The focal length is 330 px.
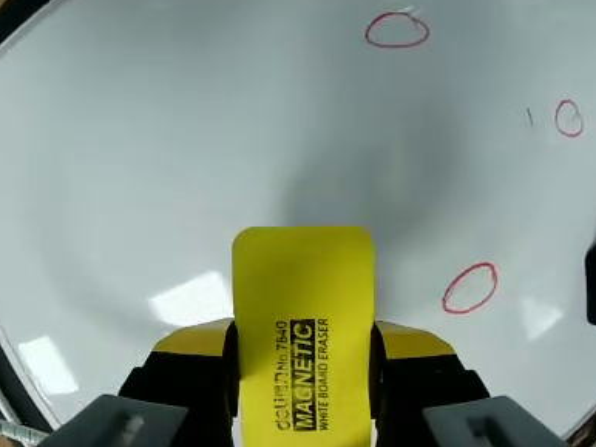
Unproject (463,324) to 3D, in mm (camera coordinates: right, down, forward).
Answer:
(105, 68, 183)

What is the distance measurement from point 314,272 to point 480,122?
5.85 inches

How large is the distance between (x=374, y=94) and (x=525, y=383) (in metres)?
0.249

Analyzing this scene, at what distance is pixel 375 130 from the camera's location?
170 millimetres

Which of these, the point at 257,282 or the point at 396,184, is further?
the point at 396,184

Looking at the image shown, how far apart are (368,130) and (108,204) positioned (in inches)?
6.20

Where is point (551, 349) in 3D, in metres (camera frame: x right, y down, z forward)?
(0.202, 0.110, 0.189)

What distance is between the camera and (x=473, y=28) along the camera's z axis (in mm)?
164

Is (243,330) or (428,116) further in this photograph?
(428,116)

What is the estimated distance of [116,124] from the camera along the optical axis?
0.167 m

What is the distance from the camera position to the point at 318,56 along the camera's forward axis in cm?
16.5

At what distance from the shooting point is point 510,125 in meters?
0.171

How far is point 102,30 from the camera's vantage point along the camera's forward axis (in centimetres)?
16.0

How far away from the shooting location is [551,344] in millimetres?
189

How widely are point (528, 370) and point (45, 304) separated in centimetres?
36.4

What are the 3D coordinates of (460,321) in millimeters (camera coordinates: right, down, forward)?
(103, 65, 183)

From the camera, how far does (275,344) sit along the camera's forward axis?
0.096 meters

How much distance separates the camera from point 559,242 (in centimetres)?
18.0

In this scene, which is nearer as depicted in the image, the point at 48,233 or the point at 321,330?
the point at 321,330

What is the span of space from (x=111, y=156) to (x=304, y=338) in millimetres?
153

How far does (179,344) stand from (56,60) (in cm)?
21.3
